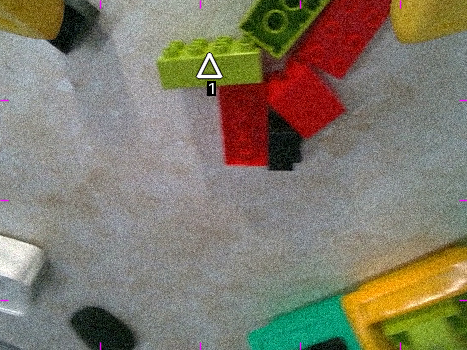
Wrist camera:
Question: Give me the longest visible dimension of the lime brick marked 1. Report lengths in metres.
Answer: 0.063

